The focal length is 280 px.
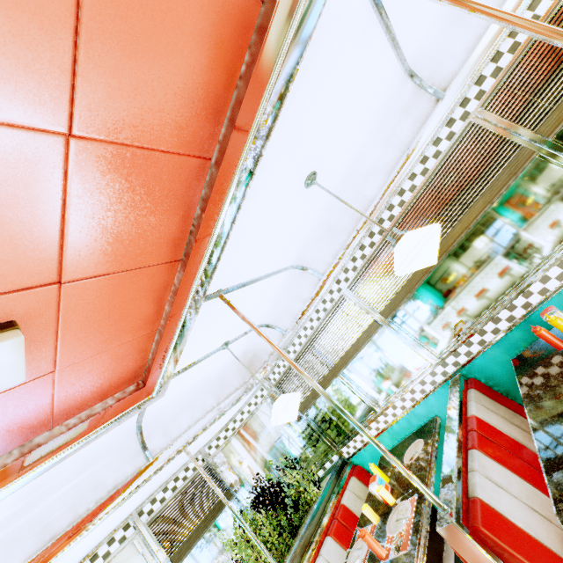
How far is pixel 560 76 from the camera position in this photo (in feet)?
6.72

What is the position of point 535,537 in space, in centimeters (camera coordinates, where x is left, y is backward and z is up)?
(-141, -156, -142)

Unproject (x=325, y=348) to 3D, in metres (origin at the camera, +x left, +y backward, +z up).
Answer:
(-0.58, -3.72, -0.89)

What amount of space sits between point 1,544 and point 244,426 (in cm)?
290

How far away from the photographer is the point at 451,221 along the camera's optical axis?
2592 mm

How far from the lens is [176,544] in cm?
317

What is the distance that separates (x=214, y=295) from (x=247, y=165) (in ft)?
3.60

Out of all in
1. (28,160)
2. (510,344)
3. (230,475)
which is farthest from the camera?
(230,475)

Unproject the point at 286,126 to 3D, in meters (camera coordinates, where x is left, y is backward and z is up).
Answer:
(-0.03, -1.59, 0.88)

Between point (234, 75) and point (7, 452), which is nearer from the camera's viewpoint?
point (234, 75)

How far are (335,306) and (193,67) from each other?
2.79m

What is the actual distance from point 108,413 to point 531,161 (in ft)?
12.5

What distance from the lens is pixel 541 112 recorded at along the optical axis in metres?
2.14

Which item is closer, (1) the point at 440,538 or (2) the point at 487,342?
(2) the point at 487,342

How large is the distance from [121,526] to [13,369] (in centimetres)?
302

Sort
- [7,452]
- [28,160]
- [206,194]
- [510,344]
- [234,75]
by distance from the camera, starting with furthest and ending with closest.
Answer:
1. [510,344]
2. [7,452]
3. [206,194]
4. [234,75]
5. [28,160]

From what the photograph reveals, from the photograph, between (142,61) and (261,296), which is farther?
(261,296)

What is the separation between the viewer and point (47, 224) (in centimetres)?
109

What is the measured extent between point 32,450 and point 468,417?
3.19 m

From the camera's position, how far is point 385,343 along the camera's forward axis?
3.26 meters

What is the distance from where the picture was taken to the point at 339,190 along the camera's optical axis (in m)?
2.78

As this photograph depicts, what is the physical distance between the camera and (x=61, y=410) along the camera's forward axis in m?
1.88

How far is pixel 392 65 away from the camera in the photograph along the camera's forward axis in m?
2.05
